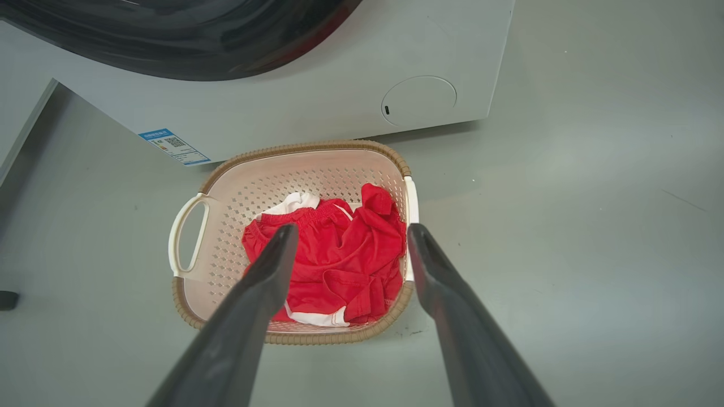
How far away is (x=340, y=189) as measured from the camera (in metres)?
0.42

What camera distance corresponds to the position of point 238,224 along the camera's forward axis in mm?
439

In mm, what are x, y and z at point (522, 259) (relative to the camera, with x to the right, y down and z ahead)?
(218, 45, 383)

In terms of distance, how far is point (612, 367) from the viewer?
1.031ft

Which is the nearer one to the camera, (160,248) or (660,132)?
(660,132)

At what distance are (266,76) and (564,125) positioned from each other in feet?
1.50

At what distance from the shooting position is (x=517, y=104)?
0.47 meters

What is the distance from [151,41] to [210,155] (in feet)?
0.81

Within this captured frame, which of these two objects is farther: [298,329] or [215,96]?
[215,96]

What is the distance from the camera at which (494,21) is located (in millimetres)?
308

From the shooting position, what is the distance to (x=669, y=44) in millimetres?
438

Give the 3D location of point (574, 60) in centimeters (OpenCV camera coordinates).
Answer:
(36.9, -29.2, 47.6)

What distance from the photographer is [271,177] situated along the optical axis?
41.9cm

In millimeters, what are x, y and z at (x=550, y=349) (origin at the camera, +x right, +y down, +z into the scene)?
(227, 151, 337)

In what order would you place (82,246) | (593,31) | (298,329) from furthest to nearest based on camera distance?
(82,246), (593,31), (298,329)

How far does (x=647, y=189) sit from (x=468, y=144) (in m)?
0.25

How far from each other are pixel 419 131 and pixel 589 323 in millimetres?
379

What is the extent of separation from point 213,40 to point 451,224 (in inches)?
15.05

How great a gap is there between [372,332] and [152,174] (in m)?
0.67

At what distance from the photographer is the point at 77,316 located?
58.0cm

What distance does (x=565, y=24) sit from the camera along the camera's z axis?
0.51 m

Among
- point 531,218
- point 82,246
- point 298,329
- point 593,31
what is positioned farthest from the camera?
point 82,246
